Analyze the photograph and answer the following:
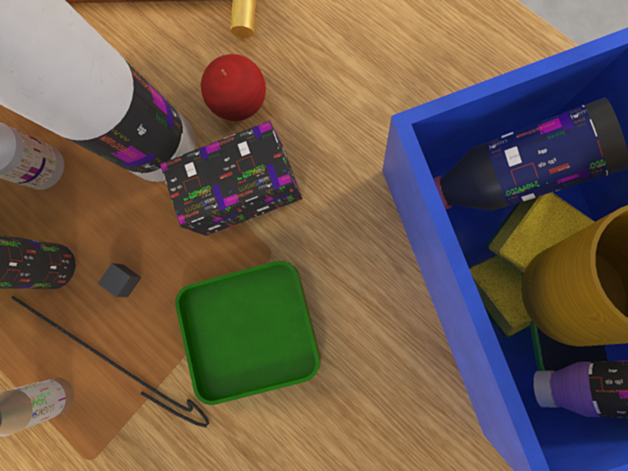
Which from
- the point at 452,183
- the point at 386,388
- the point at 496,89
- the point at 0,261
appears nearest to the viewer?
the point at 496,89

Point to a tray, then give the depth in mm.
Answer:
[247, 333], 527 mm

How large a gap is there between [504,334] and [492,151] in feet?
0.585

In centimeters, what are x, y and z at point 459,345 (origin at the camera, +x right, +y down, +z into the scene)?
(13.4, 10.1, 44.1)

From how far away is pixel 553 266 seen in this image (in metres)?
0.341

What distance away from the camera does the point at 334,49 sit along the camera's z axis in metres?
0.560

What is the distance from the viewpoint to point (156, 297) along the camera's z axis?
0.545 meters

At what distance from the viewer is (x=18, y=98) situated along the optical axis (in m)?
0.327

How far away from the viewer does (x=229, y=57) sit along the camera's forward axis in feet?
1.663

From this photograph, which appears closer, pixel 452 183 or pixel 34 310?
pixel 452 183

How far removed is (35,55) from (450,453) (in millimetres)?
506

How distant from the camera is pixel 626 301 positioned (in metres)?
0.387

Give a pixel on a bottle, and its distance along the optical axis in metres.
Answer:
[586,388], 0.377 metres

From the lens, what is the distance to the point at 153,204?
1.833 feet

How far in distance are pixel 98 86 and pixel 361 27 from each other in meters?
0.323

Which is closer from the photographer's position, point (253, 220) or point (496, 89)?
point (496, 89)

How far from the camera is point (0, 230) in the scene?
574mm

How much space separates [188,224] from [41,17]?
0.216 metres

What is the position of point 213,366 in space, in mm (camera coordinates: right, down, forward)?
(-111, 144, 527)
